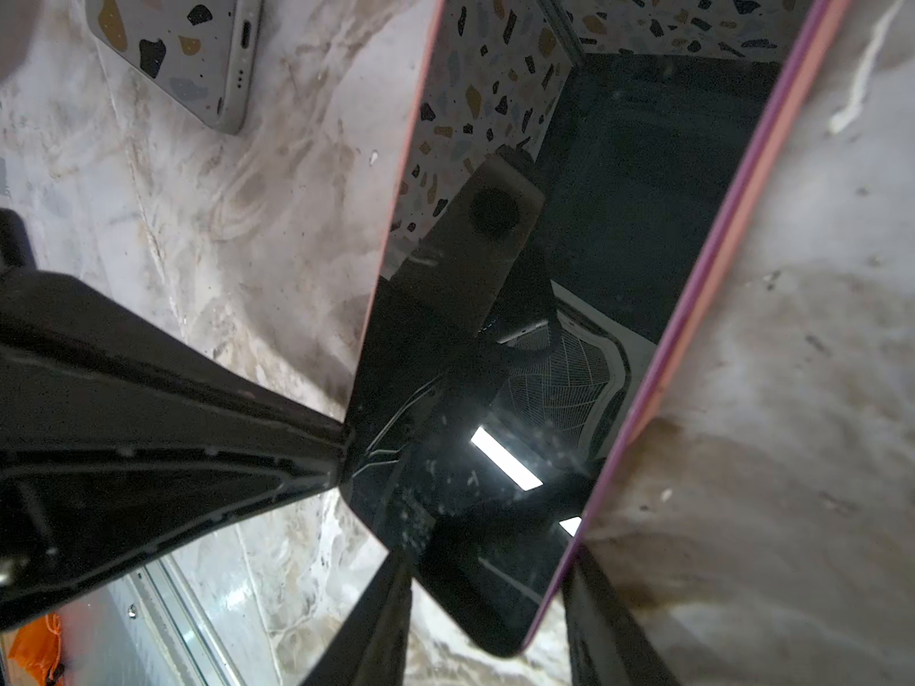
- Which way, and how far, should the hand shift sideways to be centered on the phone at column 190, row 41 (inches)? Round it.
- Roughly 5 inches to the left for the phone at column 190, row 41.
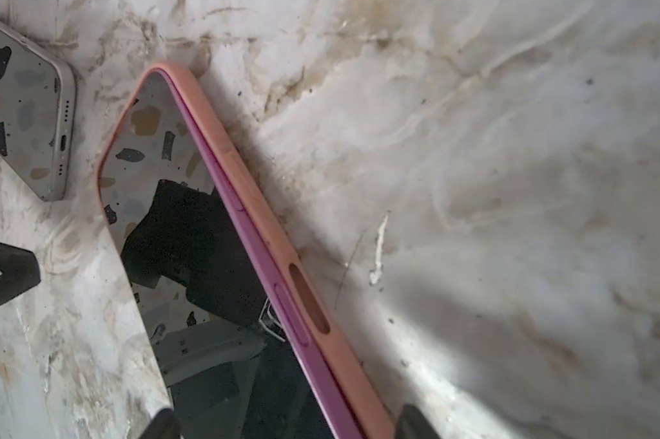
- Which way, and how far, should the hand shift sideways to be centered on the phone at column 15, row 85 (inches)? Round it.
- Roughly 6 inches to the left for the phone at column 15, row 85.
